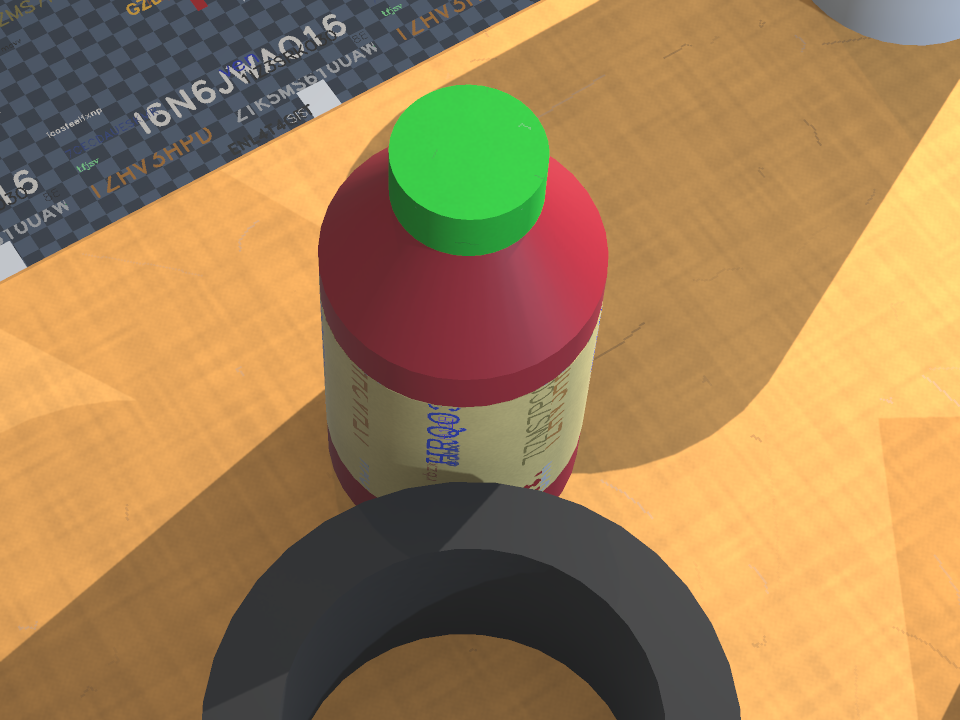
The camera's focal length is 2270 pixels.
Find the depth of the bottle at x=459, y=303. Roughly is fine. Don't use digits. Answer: forty-three centimetres
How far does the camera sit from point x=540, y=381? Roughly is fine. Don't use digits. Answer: forty-five centimetres
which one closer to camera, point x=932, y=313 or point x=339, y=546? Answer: point x=339, y=546
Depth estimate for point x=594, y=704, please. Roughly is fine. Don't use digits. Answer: fifty centimetres
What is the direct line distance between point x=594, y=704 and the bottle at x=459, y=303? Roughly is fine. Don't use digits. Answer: eleven centimetres
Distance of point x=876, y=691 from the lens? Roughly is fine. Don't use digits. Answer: fifty centimetres
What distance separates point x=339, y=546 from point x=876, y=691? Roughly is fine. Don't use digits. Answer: thirteen centimetres
